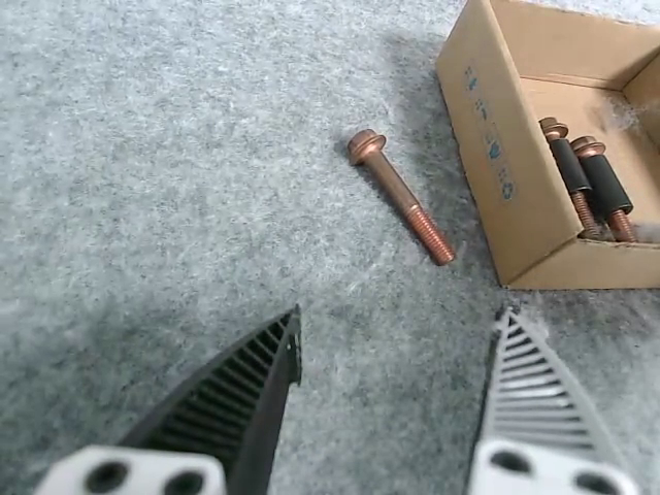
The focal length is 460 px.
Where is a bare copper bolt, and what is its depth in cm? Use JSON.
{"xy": [400, 196], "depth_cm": 22.9}
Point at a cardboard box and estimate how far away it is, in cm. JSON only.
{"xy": [494, 155], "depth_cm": 23.3}
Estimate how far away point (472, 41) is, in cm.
26.3
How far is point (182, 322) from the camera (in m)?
0.178
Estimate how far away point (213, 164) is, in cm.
22.4
